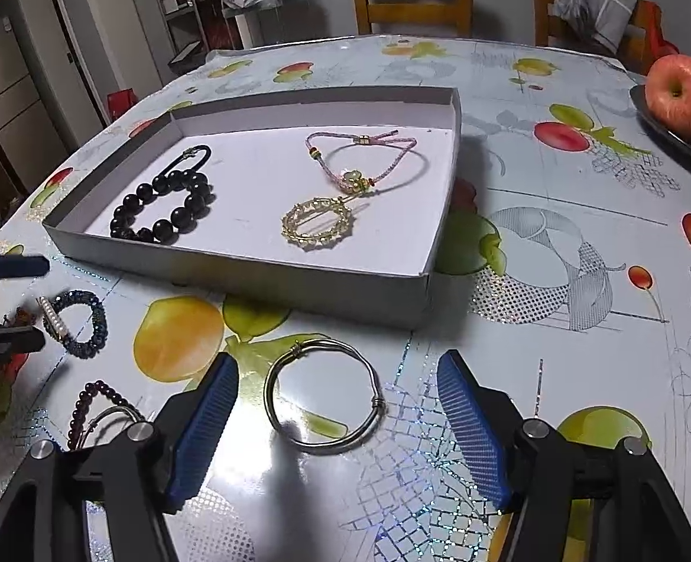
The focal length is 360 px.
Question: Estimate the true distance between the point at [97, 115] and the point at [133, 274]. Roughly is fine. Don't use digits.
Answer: three thousand five hundred ninety-five millimetres

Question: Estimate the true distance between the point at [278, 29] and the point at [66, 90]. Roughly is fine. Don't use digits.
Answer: two thousand five hundred millimetres

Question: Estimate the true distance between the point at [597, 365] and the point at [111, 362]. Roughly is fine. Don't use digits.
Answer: two hundred forty-three millimetres

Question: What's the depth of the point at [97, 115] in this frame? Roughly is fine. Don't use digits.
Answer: two thousand five hundred ninety-one millimetres

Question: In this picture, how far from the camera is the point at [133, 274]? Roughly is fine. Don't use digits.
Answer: two hundred twelve millimetres

